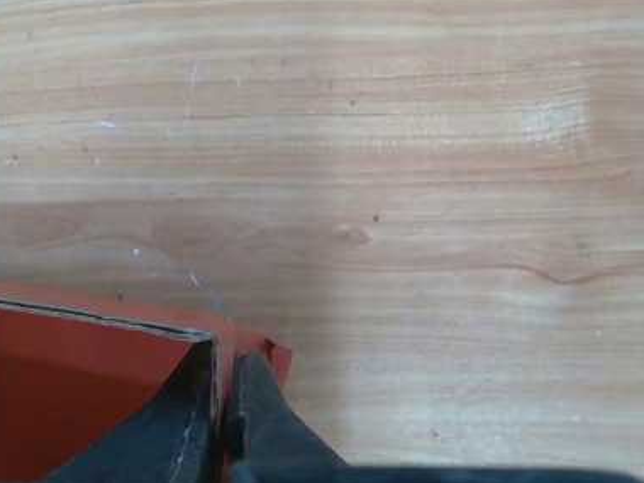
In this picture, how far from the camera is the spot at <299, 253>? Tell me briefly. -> Somewhere near 8.3 inches.
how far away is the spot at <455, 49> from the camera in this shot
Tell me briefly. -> Close to 8.6 inches.
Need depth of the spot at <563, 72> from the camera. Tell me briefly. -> 8.6 inches from the camera.
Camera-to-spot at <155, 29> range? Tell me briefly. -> I'd estimate 8.8 inches.
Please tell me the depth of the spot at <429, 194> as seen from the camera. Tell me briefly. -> The camera is 8.4 inches from the spot at <429, 194>.
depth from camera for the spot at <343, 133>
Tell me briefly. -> The spot at <343, 133> sits about 8.5 inches away.
